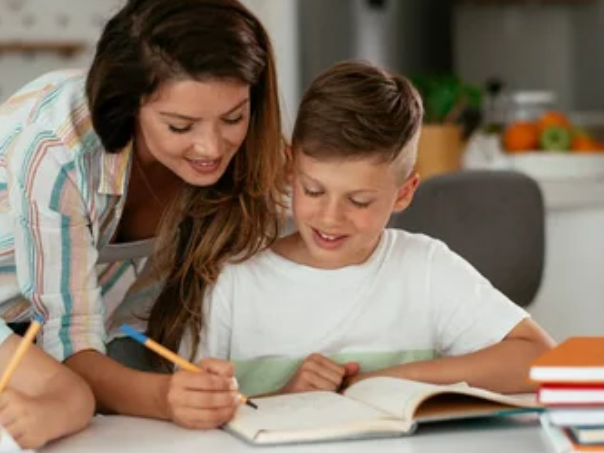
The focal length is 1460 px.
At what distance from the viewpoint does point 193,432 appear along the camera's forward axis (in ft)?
4.68

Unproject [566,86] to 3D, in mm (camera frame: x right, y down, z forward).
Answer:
(1301, -692, 7280)

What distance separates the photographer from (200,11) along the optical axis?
1758 millimetres

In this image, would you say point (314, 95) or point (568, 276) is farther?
point (568, 276)

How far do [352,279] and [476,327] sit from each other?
17 cm

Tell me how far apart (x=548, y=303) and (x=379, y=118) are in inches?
89.7

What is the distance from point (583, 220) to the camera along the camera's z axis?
13.3 feet

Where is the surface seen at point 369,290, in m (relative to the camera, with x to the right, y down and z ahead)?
(0.09, 0.08, 1.89)

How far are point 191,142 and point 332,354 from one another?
0.35m

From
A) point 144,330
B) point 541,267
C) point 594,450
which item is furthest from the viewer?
point 541,267

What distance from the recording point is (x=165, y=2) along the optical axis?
178cm

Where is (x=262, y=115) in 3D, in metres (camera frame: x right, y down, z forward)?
(-0.05, -0.14, 1.84)

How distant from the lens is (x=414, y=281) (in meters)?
1.91

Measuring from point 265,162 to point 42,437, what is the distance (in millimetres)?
628

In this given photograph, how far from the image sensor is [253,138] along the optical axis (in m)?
1.85

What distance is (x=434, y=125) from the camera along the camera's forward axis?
12.8ft

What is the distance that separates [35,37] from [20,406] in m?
4.90

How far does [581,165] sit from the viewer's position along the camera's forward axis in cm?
414

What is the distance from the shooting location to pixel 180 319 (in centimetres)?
187

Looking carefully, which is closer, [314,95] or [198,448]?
[198,448]

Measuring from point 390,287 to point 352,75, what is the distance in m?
0.28

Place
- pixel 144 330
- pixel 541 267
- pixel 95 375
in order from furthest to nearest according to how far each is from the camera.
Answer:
pixel 541 267 > pixel 144 330 > pixel 95 375

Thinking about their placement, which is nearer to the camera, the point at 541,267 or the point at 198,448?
the point at 198,448
